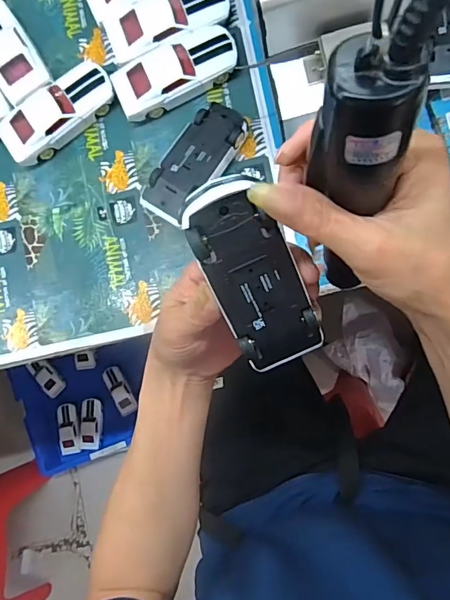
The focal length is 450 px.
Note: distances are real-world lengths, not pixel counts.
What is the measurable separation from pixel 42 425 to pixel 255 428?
32.84 inches

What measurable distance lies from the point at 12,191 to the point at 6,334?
6.29 inches

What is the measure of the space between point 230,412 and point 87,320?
24.4 cm

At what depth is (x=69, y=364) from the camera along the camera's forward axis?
126.8 centimetres

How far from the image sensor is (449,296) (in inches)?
9.41

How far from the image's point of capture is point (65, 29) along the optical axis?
524 mm

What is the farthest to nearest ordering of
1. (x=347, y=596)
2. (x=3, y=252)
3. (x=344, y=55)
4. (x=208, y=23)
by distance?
(x=3, y=252) > (x=208, y=23) > (x=347, y=596) > (x=344, y=55)

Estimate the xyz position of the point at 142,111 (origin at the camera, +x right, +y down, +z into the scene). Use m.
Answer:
(-0.085, -0.194, 0.473)

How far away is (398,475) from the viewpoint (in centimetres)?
52.9

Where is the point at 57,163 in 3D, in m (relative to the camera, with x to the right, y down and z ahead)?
(-0.185, -0.152, 0.511)

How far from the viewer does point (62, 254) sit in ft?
1.648

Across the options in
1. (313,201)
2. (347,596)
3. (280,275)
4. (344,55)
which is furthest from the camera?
(347,596)

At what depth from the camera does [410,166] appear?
223 millimetres

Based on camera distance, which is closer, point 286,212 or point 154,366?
point 286,212

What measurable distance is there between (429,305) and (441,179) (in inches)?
2.57

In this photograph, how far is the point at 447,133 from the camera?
0.434m

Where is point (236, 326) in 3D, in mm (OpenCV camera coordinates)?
(8, 16, 282)

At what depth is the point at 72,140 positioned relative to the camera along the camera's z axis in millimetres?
504

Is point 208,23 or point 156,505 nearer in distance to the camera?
point 156,505

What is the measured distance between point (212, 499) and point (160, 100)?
482mm

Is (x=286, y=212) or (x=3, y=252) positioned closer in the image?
(x=286, y=212)

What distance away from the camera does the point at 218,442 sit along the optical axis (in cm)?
60.9

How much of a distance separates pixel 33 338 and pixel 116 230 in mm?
149
